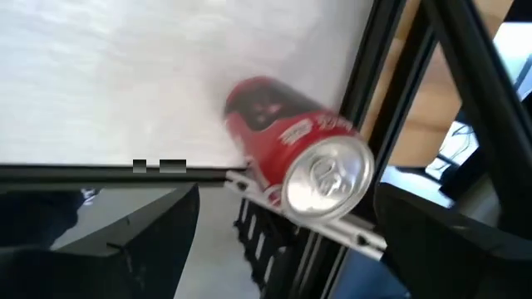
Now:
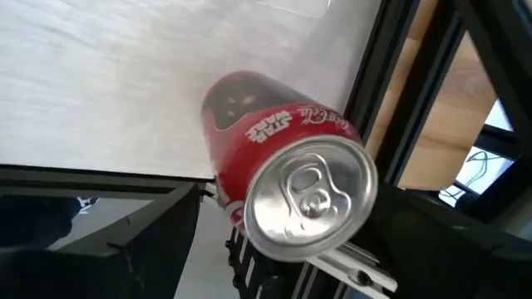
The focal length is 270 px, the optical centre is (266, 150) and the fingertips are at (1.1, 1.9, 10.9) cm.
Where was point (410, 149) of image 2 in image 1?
[396, 136]
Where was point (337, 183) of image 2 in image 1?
[344, 171]
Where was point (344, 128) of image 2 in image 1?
[348, 130]
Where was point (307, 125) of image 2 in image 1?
[323, 130]
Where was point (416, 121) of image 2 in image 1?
[401, 113]
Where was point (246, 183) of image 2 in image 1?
[282, 173]
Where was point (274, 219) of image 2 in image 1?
[301, 196]
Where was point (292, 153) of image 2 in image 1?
[314, 151]
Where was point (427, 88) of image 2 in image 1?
[409, 83]
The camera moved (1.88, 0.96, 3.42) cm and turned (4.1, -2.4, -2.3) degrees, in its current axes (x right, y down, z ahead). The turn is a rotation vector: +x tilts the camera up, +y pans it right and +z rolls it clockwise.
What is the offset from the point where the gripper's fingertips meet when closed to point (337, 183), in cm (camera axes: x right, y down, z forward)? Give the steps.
Same point in image 1: (344, 171)
Lens distortion: small
With the camera's turn undone = (344, 171) rotated by (-4.1, 2.4, 2.3) degrees = (356, 194)
Shift in x = 356 - 337 = 19 px
Pixels from centre = 356 - 266 = 90 px
Depth = (focal length * move right - pixels from centre * move ahead) / shift = (270 * 1.88 - 90 * 3.42) / 19 = (507.6 - 307.8) / 19 = 199.8 / 19 = 10.5 cm
Right of the camera = (x - centre x) * depth / focal length = (337 - 266) * 10.5 / 270 = 2.8 cm
Down from the camera = (y - centre y) * depth / focal length = (183 - 150) * 10.5 / 270 = 1.3 cm
Offset = (right, down, depth) - fingertips = (2.8, 1.3, 10.5) - (1.1, 1.9, 10.9) = (1.7, -0.6, -0.4) cm
Between the fingers? yes
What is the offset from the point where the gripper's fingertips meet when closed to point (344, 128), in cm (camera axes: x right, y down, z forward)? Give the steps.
Same point in image 1: (348, 130)
Lens distortion: small
With the camera's turn undone = (348, 130) rotated by (-4.1, 2.4, 2.3) degrees = (361, 153)
Shift in y = 153 - 128 = 25 px
Pixels from centre = 153 - 150 = 3 px
Depth = (focal length * move down - pixels from centre * move ahead) / shift = (270 * 0.96 - 3 * 3.42) / 25 = (259.2 - 10.26) / 25 = 248.94 / 25 = 10.0 cm
Right of the camera = (x - centre x) * depth / focal length = (344 - 266) * 10.0 / 270 = 2.9 cm
Down from the camera = (y - centre y) * depth / focal length = (128 - 150) * 10.0 / 270 = -0.8 cm
Offset = (right, down, depth) - fingertips = (2.9, -0.8, 10.0) - (1.1, 1.9, 10.9) = (1.8, -2.7, -0.9) cm
Between the fingers? no
